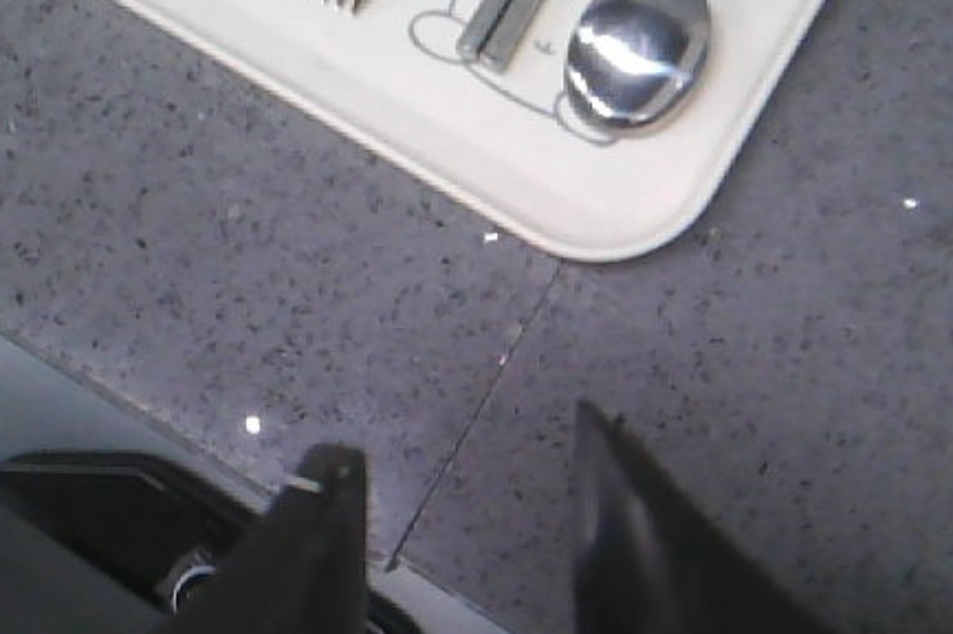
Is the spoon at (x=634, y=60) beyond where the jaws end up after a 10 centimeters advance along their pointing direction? Yep
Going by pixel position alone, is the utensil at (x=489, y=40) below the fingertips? Nope.
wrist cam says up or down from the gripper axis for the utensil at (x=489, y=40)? Up, in its own frame.
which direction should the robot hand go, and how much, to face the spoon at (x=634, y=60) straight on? Move 4.4 centimeters right and 0.9 centimeters up to align with the spoon at (x=634, y=60).
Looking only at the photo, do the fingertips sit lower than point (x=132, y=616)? Nope.
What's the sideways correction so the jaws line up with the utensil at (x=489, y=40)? Roughly 0.5 centimeters right.
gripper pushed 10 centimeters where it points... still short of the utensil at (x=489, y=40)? Yep
